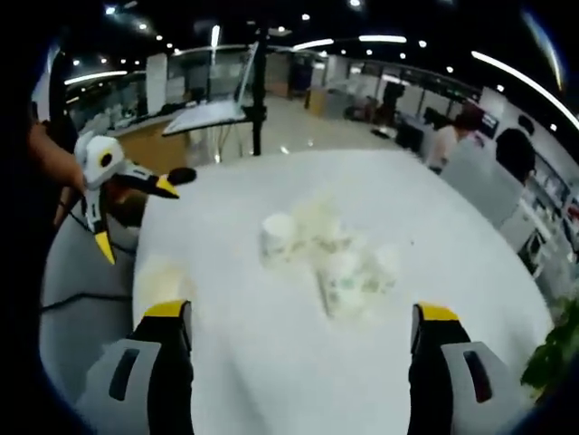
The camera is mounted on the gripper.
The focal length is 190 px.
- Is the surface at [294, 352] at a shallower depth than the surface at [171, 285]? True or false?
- True.
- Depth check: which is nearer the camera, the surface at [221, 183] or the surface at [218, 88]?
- The surface at [221, 183].
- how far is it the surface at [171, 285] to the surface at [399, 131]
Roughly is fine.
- My estimate is 4.69 metres.
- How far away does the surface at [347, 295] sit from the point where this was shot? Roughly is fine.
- It's about 0.24 metres away.
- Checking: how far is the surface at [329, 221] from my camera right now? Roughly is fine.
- About 0.32 metres from the camera.
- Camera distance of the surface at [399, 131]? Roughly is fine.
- About 3.61 metres.
